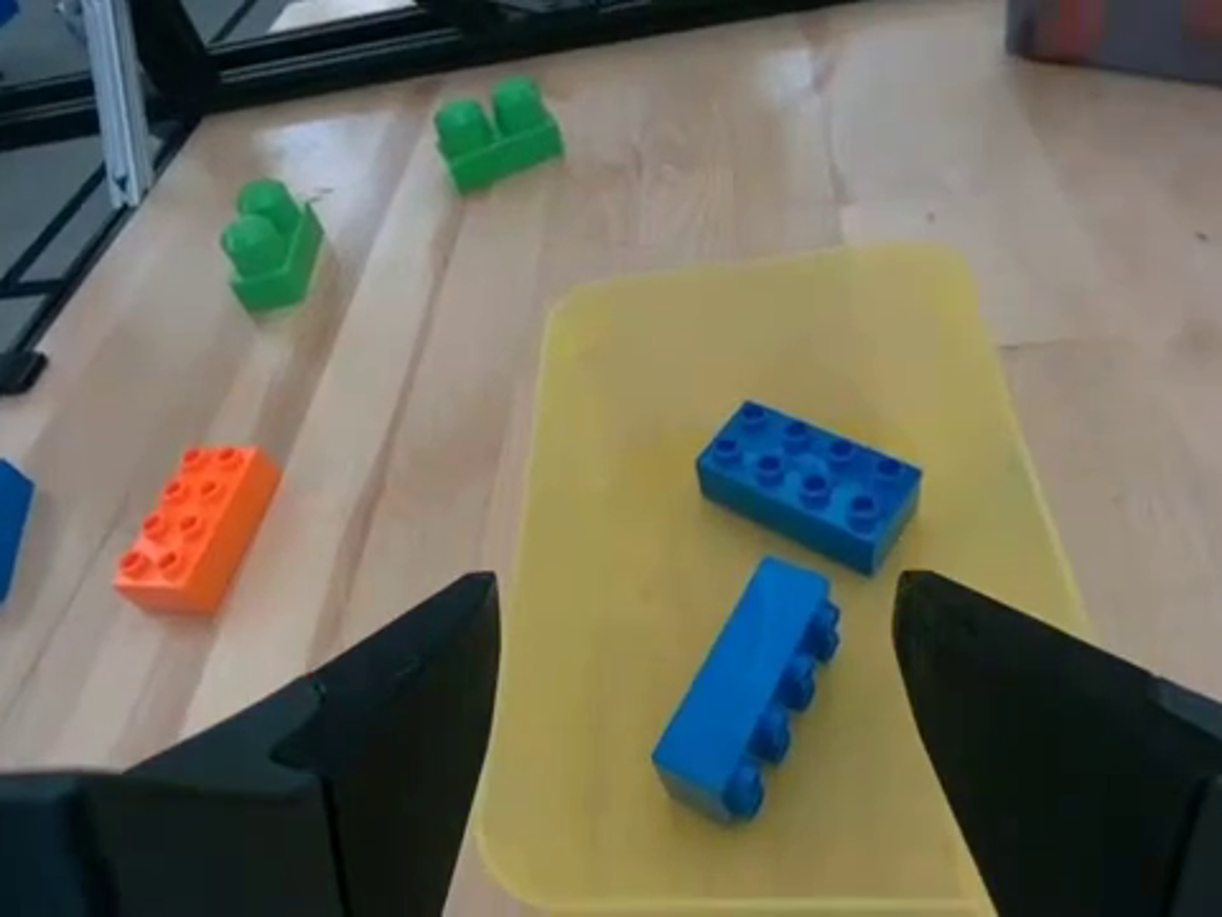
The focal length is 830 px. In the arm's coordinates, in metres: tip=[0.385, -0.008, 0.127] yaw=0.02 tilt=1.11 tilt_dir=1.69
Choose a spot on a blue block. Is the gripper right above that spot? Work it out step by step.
Blue block: at (726, 737)
Going straight down, the gripper lands at: (767, 884)
Error right in the picture ≈ -0.005 m
Error up in the picture ≈ 0.024 m
Picture right, in the arm's axes = (cos(yaw), sin(yaw)) = (cos(0.02), sin(0.02)) = (1.000, 0.020)
Picture up, in the arm's axes = (-sin(yaw), cos(yaw)) = (-0.020, 1.000)
Move = error right × picture right + error up × picture up = -0.005 × (1.000, 0.020) + 0.024 × (-0.020, 1.000) = (-0.005, 0.024) m
Target = tip + move = (0.385, -0.008) + (-0.005, 0.024) = (0.380, 0.016) m
Length of the move = √((-0.005)² + 0.024²) = 0.025 m
Lined up (within 0.02 m)? 0.025 ≥ 0.02, so no
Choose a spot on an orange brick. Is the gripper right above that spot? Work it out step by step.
Orange brick: at (179, 564)
Going straight down, the gripper lands at: (767, 884)
Error right in the picture ≈ -0.185 m
Error up in the picture ≈ 0.104 m
Picture right, in the arm's axes = (cos(yaw), sin(yaw)) = (cos(0.02), sin(0.02)) = (1.000, 0.020)
Picture up, in the arm's axes = (-sin(yaw), cos(yaw)) = (-0.020, 1.000)
Move = error right × picture right + error up × picture up = -0.185 × (1.000, 0.020) + 0.104 × (-0.020, 1.000) = (-0.187, 0.100) m
Target = tip + move = (0.385, -0.008) + (-0.187, 0.100) = (0.198, 0.092) m
Length of the move = √((-0.187)² + 0.100²) = 0.212 m
Lined up (within 0.02 m)? 0.212 ≥ 0.02, so no
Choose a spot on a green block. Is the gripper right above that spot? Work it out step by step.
Green block: at (495, 149)
Going straight down, the gripper lands at: (767, 884)
Error right in the picture ≈ -0.095 m
Error up in the picture ≈ 0.353 m
Picture right, in the arm's axes = (cos(yaw), sin(yaw)) = (cos(0.02), sin(0.02)) = (1.000, 0.020)
Picture up, in the arm's axes = (-sin(yaw), cos(yaw)) = (-0.020, 1.000)
Move = error right × picture right + error up × picture up = -0.095 × (1.000, 0.020) + 0.353 × (-0.020, 1.000) = (-0.102, 0.351) m
Target = tip + move = (0.385, -0.008) + (-0.102, 0.351) = (0.283, 0.343) m
Length of the move = √((-0.102)² + 0.351²) = 0.366 m
Lined up (within 0.02 m)? 0.366 ≥ 0.02, so no
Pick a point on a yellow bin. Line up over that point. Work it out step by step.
Yellow bin: at (833, 334)
Going straight down, the gripper lands at: (767, 884)
Error right in the picture ≈ 0.044 m
Error up in the picture ≈ 0.156 m
Picture right, in the arm's axes = (cos(yaw), sin(yaw)) = (cos(0.02), sin(0.02)) = (1.000, 0.020)
Picture up, in the arm's axes = (-sin(yaw), cos(yaw)) = (-0.020, 1.000)
Move = error right × picture right + error up × picture up = 0.044 × (1.000, 0.020) + 0.156 × (-0.020, 1.000) = (0.041, 0.157) m
Target = tip + move = (0.385, -0.008) + (0.041, 0.157) = (0.426, 0.149) m
Length of the move = √(0.041² + 0.157²) = 0.162 m
Lined up before the move (within 0.02 m)? 0.162 ≥ 0.02, so no
